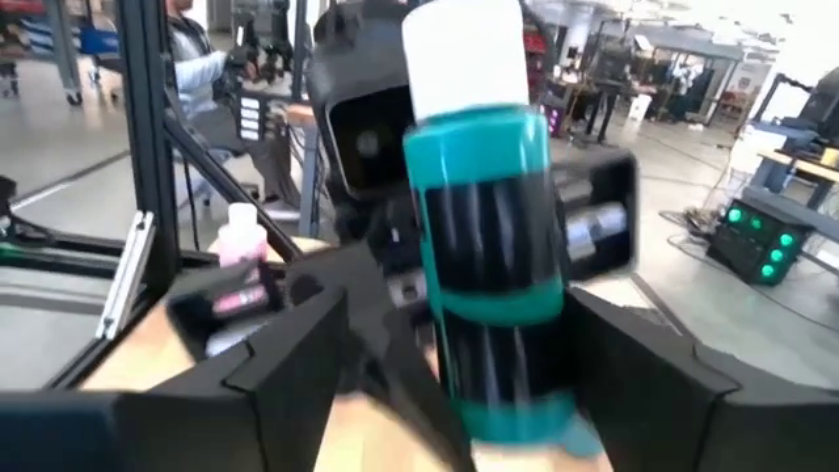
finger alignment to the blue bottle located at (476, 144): Right by 1 millimeter / up by 42 millimeters.
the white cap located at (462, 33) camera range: 87 millimeters.
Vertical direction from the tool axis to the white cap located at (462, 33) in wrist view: Up.
